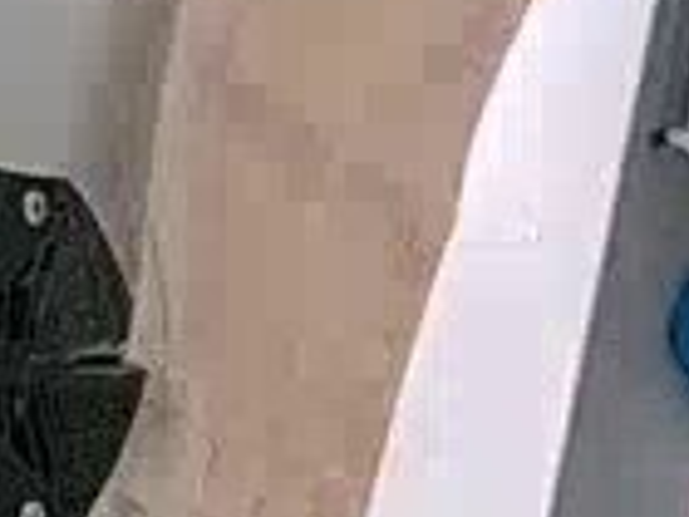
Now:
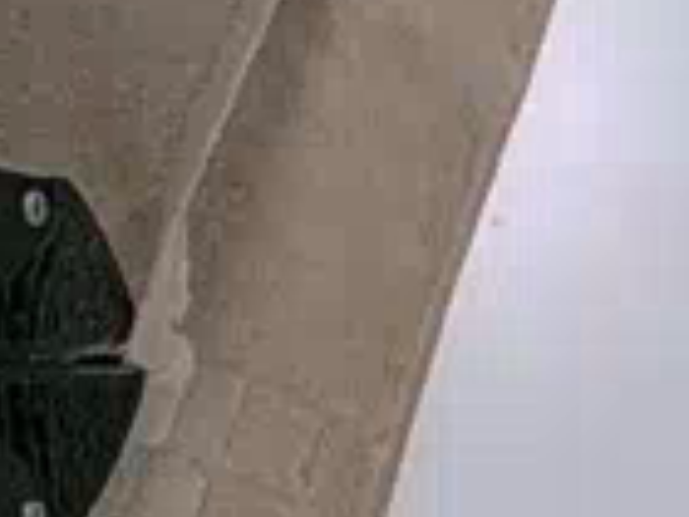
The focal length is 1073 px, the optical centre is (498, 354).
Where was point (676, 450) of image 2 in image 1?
[489, 425]
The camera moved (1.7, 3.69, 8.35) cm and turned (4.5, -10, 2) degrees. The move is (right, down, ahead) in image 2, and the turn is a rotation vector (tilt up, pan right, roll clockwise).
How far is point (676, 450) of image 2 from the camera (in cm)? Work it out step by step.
In image 1: (489, 425)
Lens distortion: small
With the camera's turn undone = (489, 425) rotated by (-4.5, 10, -2) degrees = (683, 509)
Shift in y = 509 - 450 = 59 px
Pixels from centre = 509 - 354 = 155 px
Depth = (focal length * move down - pixels from centre * move ahead) / shift = (1073 * 3.69 - 155 * 8.35) / 59 = (3959.37 - 1294.25) / 59 = 2665.12 / 59 = 45.2 cm
